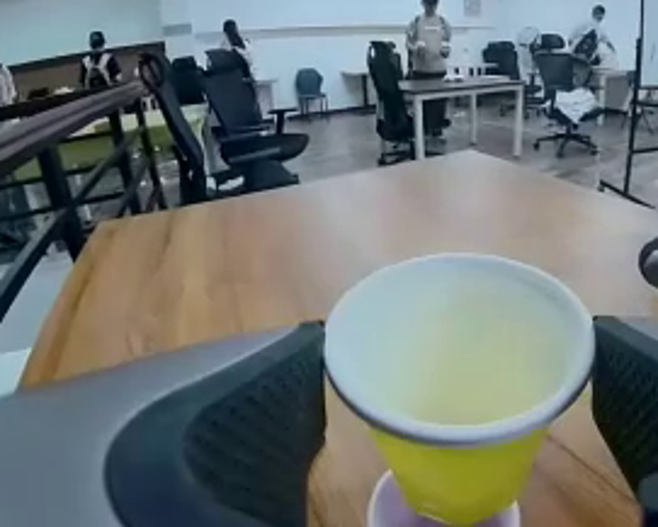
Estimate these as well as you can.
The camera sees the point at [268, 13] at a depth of 4.62 m.
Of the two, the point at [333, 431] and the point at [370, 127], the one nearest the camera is the point at [333, 431].
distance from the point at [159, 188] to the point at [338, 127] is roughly 3.36 m
